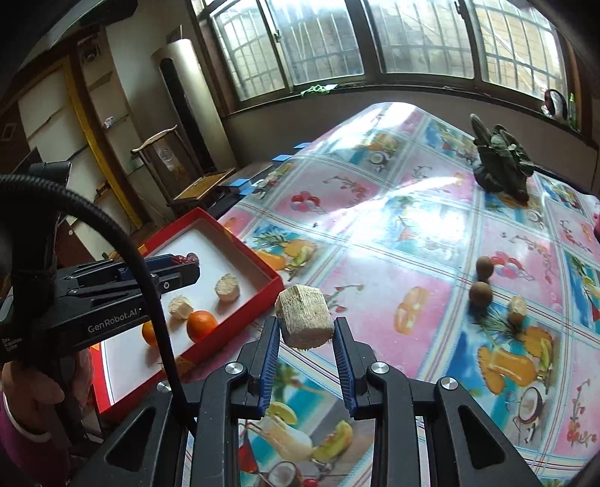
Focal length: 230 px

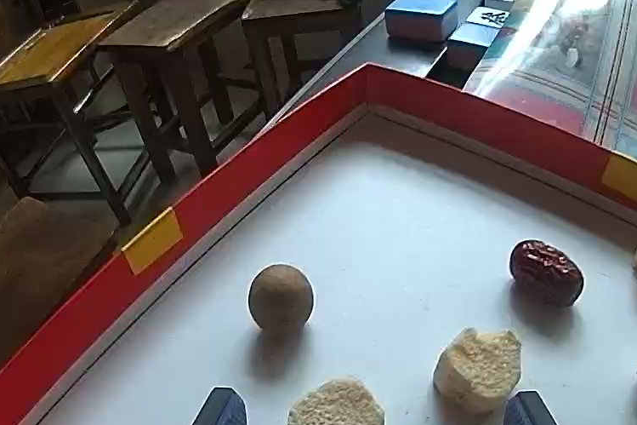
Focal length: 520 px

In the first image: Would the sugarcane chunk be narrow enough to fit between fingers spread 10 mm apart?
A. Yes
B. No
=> B. No
